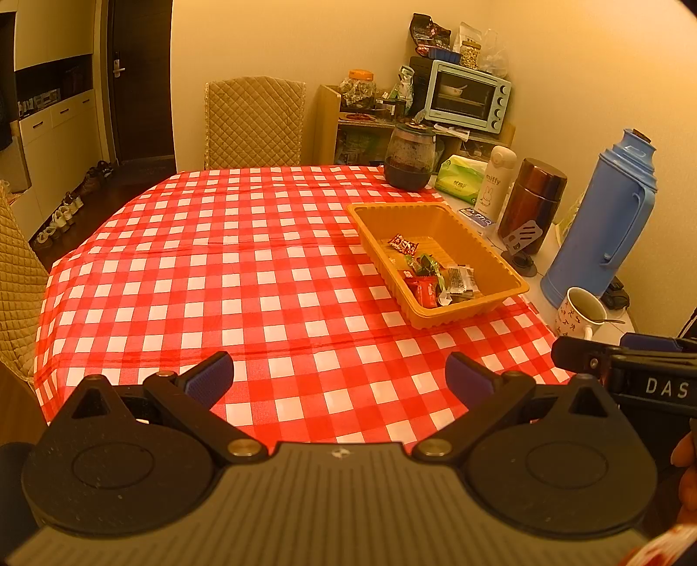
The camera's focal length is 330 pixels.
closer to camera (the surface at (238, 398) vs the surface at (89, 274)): The surface at (238, 398)
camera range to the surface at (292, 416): 32.0 cm
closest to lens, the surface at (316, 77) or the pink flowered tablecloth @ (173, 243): Pink flowered tablecloth not found
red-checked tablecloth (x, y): (244, 270)
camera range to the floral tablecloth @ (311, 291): Floral tablecloth not found
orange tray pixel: (471, 244)
